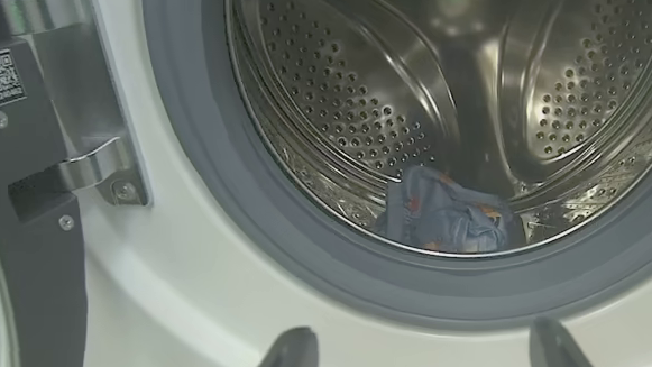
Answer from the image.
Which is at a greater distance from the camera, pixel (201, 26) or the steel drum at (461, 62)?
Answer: The steel drum at (461, 62).
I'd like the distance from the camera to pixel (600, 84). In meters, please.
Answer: ~0.561 meters.
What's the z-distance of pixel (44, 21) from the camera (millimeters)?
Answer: ~263 millimeters.
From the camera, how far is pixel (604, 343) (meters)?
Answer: ~0.333 meters.
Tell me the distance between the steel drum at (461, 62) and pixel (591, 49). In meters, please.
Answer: ~0.137 meters.
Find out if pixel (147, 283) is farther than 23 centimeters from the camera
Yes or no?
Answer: Yes.
